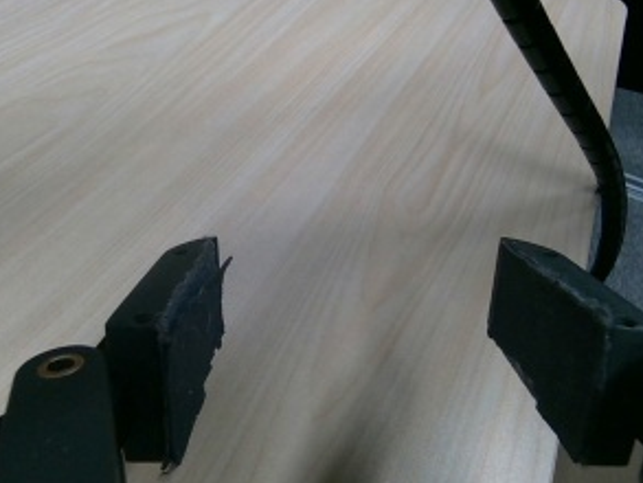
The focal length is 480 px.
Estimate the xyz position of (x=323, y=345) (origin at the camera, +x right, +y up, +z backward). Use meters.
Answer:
(0.001, -0.034, -0.158)

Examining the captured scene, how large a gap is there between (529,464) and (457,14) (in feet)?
0.932

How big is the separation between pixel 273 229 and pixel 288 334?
0.046 metres

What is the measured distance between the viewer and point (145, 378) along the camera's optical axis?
0.068 metres

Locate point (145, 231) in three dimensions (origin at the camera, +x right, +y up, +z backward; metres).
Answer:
(-0.067, 0.004, -0.181)

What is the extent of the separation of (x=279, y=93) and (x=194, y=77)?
0.149ft

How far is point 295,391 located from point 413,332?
0.046 meters

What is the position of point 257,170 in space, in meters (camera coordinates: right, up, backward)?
(-0.028, 0.031, -0.207)

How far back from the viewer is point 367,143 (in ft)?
0.737

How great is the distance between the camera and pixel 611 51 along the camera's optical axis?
30.5cm

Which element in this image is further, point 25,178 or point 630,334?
point 25,178

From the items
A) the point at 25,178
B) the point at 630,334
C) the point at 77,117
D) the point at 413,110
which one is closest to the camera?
the point at 630,334

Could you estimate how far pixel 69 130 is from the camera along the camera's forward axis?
0.696 ft

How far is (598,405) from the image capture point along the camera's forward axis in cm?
7.2

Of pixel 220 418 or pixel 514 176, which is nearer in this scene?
pixel 220 418

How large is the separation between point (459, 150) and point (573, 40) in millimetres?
156

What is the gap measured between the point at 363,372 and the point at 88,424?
0.108 m

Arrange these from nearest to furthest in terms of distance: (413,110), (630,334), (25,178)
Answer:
(630,334)
(25,178)
(413,110)

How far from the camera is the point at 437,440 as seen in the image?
14.2 cm

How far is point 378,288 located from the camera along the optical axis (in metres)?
0.174

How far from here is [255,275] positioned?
17.3 centimetres

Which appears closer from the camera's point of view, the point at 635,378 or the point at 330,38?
the point at 635,378

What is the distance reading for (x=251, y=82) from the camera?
247 millimetres
